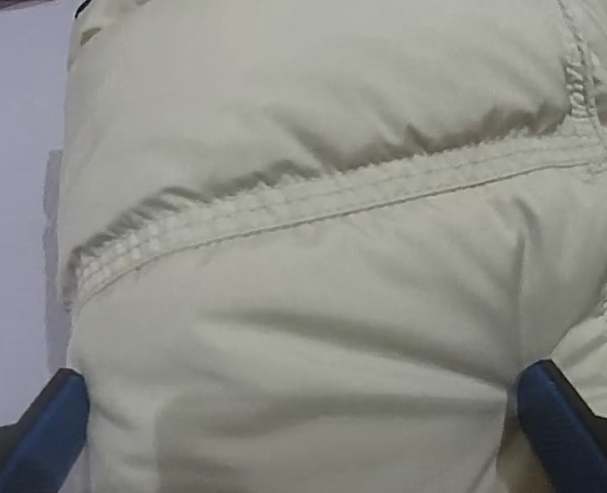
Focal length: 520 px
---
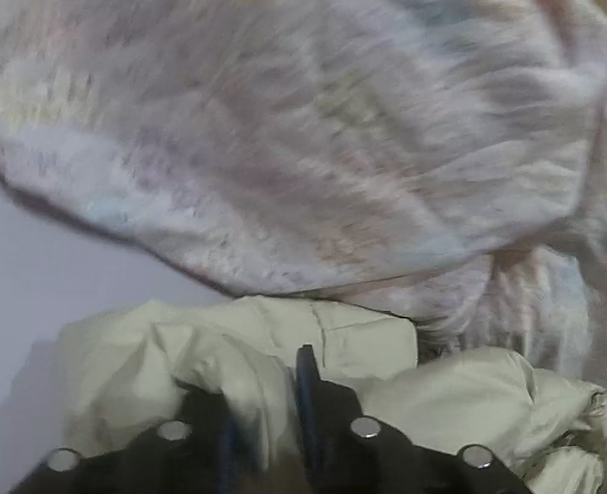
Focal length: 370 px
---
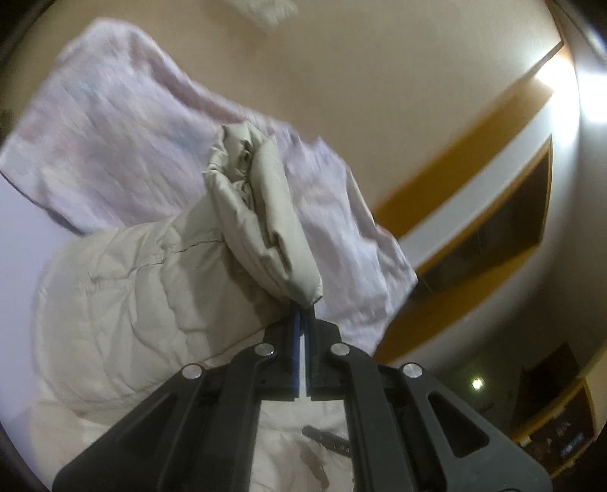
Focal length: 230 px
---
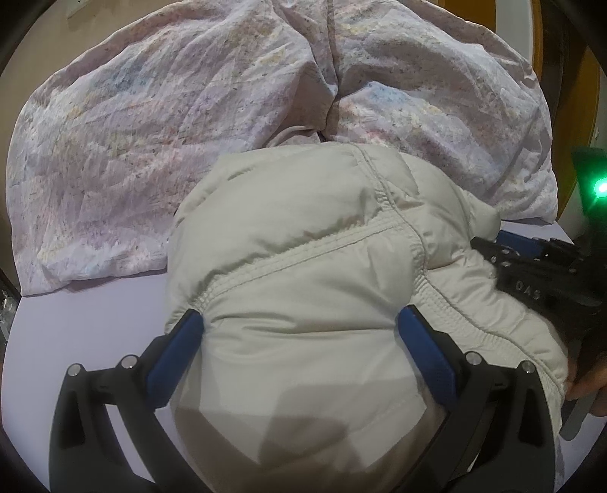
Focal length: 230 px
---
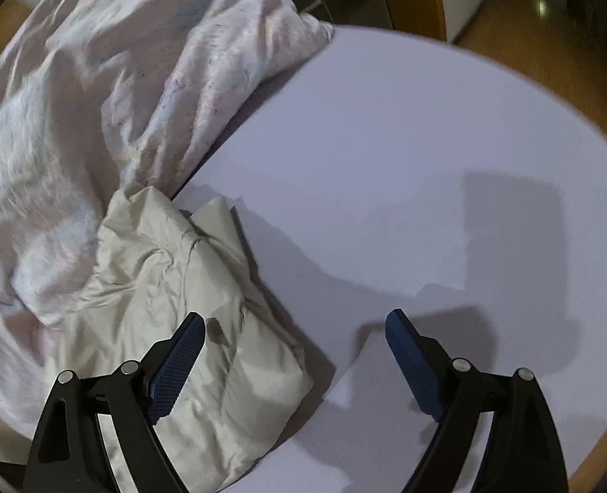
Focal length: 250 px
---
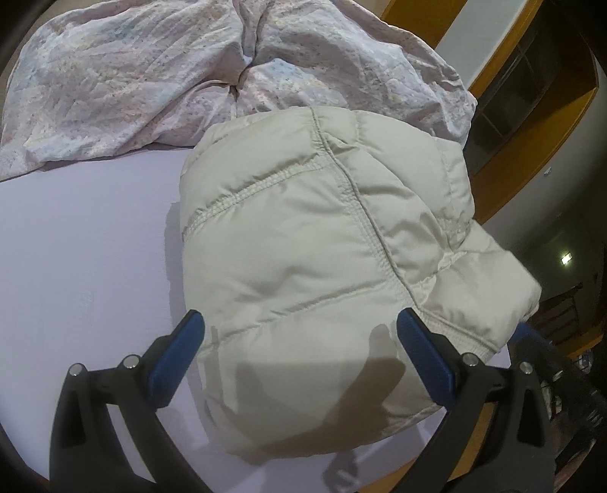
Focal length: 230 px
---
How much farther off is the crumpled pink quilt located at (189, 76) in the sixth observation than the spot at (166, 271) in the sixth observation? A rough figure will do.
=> 0.05 m
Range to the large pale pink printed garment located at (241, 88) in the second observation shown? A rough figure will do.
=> 0.17 m
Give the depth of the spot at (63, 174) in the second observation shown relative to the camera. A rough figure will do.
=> 0.17 m
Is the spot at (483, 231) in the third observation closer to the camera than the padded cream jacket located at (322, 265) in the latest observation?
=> no
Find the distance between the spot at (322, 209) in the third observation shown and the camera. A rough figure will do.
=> 0.48 m
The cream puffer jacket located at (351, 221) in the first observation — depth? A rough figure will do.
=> 0.10 m
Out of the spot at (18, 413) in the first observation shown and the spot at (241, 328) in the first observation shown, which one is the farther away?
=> the spot at (18, 413) in the first observation shown
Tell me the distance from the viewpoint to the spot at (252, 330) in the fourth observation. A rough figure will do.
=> 0.11 m
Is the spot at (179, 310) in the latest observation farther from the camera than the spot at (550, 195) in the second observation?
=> no
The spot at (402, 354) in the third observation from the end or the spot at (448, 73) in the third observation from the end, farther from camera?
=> the spot at (448, 73) in the third observation from the end
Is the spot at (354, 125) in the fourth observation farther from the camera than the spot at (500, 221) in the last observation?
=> no
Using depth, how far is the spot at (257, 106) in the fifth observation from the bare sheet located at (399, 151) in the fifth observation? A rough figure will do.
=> 0.17 m
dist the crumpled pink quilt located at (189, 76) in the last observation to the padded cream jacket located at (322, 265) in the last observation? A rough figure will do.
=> 0.35 m
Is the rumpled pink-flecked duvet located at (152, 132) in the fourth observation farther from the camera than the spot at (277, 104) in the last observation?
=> no
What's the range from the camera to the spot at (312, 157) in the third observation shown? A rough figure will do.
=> 0.46 m
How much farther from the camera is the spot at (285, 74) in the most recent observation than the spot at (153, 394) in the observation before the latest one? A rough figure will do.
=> 0.24 m
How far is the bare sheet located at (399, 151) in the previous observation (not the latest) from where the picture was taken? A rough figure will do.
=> 0.18 m
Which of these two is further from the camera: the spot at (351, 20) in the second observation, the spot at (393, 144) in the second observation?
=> the spot at (393, 144) in the second observation
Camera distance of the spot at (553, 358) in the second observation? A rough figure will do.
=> 0.32 m
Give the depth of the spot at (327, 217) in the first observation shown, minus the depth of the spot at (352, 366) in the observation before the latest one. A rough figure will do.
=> -0.05 m
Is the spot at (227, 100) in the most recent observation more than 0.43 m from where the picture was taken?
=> no
